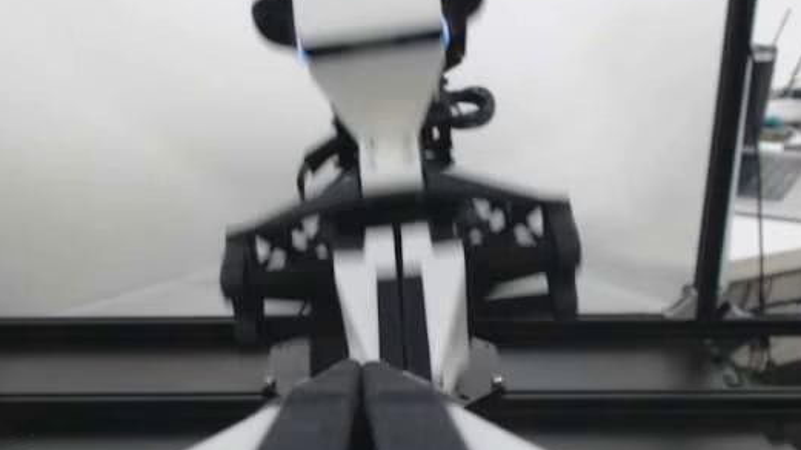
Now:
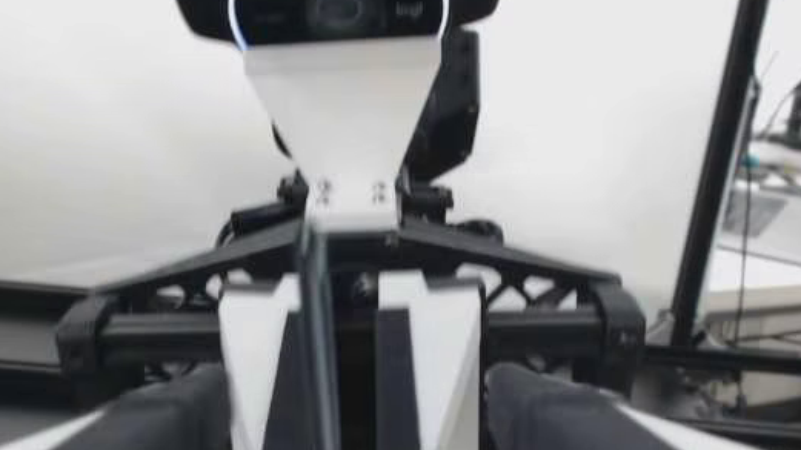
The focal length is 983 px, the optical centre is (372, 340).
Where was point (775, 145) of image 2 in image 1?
[799, 101]
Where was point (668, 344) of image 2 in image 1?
[693, 318]
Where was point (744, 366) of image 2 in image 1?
[770, 331]
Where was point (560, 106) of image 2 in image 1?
[569, 100]
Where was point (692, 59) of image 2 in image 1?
[691, 42]
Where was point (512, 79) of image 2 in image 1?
[520, 79]
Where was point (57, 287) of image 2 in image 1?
[113, 319]
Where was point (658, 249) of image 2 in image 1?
[677, 227]
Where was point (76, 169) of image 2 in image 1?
[119, 206]
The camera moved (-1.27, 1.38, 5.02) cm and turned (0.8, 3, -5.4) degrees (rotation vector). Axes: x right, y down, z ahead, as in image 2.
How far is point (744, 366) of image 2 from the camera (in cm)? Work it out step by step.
In image 1: (770, 331)
Lens distortion: small
Corrected for the turn = (770, 331) rotated by (-0.8, -3, 5.4) degrees = (710, 379)
Disparity in x = 710 - 744 = -34 px
Pixels from centre = 710 - 372 = 338 px
Depth = (focal length * move right - pixels from centre * move ahead) / disparity = (983 * (-1.27) - 338 * 5.02) / (-34) = (-1248.41 - 1696.76) / (-34) = -2945.17 / (-34) = 86.6 cm
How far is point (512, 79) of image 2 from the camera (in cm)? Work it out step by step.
In image 1: (520, 79)
Lens distortion: small
Corrected for the turn = (520, 79) rotated by (-0.8, -3, 5.4) degrees = (490, 108)
Disparity in y = 108 - 79 = 29 px
Pixels from centre = 108 - 340 = -232 px
Depth = (focal length * move down - pixels from centre * move ahead) / disparity = (983 * 1.38 - (-232) * 5.02) / 29 = (1356.54 - (-1164.64)) / 29 = 2521.18 / 29 = 86.9 cm
